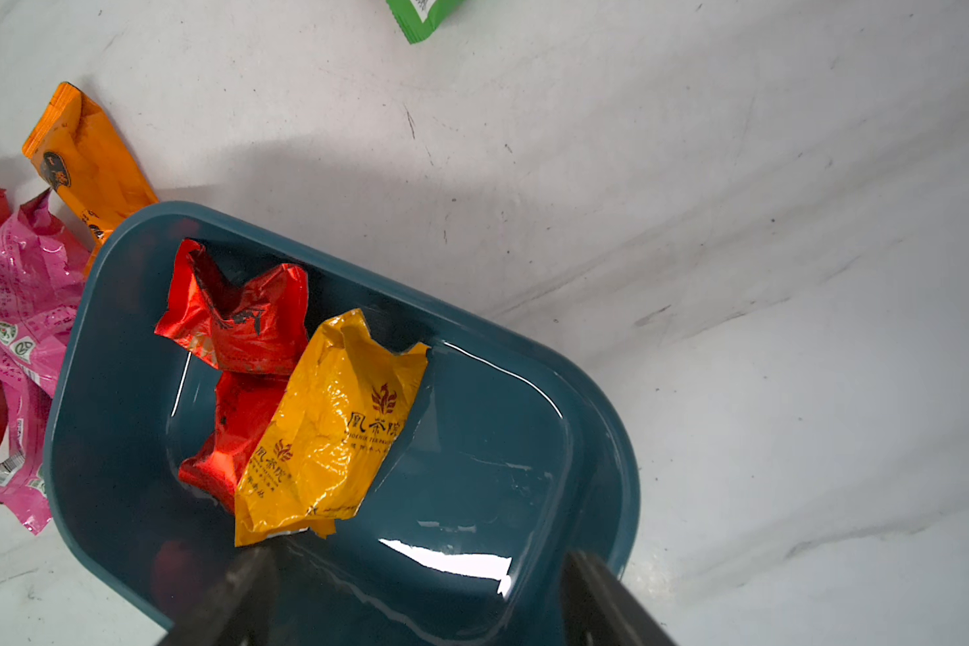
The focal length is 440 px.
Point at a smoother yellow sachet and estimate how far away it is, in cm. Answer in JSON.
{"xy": [339, 418], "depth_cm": 17.7}
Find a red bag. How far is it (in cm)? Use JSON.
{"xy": [247, 397], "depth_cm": 21.9}
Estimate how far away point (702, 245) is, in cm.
19.2
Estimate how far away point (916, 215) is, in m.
0.173
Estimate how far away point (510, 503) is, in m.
0.210
